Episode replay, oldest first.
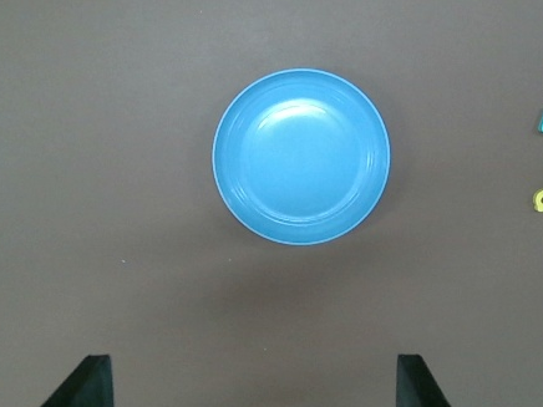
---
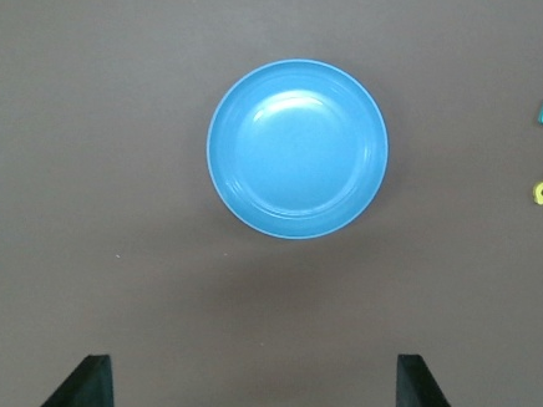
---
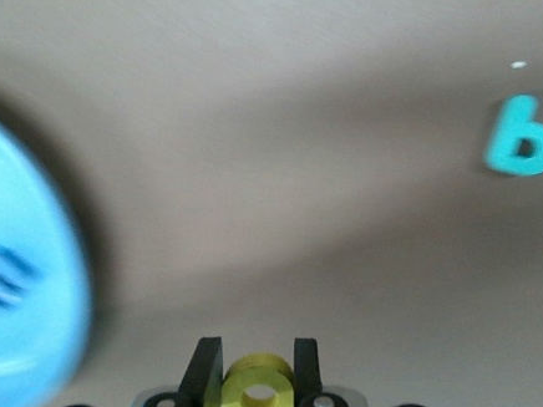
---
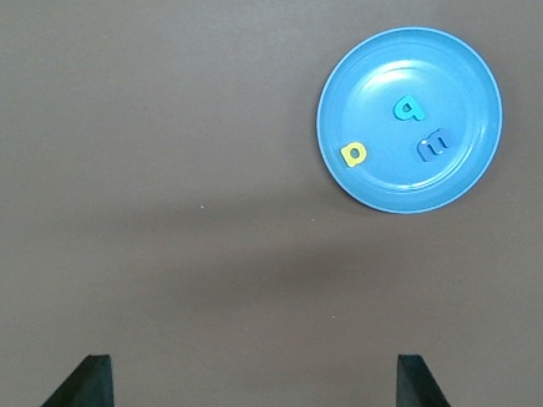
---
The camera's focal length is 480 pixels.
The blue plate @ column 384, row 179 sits 53.3cm from the camera.
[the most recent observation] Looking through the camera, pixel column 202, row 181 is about 54.1cm away.
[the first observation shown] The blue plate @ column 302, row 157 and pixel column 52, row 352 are 38.6cm apart.
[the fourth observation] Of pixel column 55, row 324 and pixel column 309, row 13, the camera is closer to pixel column 309, row 13.
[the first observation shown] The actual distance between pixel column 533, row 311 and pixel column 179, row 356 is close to 44.3cm.
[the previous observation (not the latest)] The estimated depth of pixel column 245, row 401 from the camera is 15.4cm.
